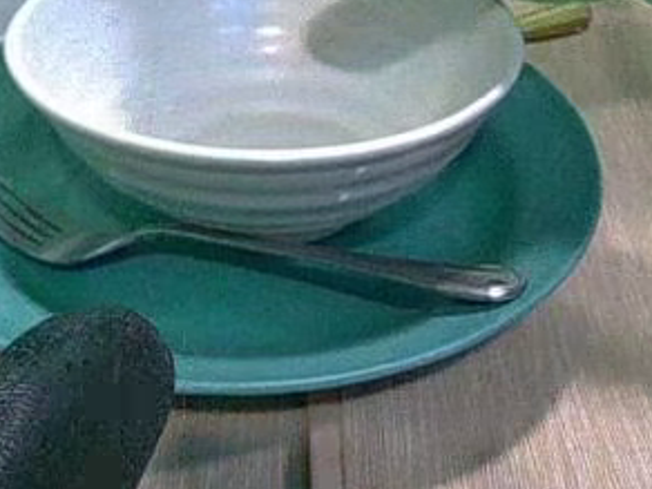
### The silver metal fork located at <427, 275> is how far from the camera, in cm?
The silver metal fork located at <427, 275> sits 25.7 cm from the camera.

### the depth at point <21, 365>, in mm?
Point <21, 365> sits 80 mm from the camera.

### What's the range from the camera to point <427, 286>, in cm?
The distance between the lens and point <427, 286> is 25.6 cm.

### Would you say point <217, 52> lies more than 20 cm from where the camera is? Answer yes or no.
Yes.

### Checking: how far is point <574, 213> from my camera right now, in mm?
Relative to the camera, point <574, 213> sits at a depth of 279 mm.

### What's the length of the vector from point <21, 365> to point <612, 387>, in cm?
The segment joining point <21, 365> and point <612, 387> has a length of 21.4 cm.

